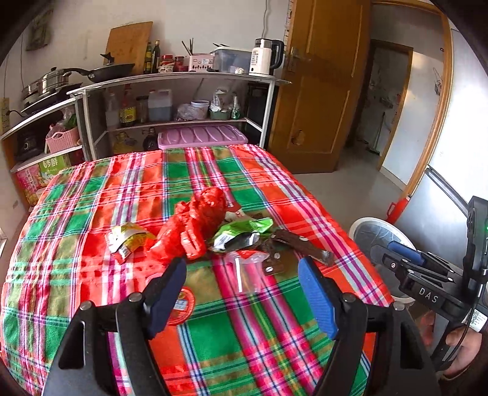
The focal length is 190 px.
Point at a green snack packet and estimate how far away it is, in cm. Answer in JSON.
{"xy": [231, 230], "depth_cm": 19.0}
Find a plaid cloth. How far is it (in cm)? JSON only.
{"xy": [263, 343], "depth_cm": 14.3}
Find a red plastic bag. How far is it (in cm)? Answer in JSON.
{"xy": [195, 221], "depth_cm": 19.4}
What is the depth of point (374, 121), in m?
2.482
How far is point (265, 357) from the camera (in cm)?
13.2
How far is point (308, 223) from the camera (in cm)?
27.7
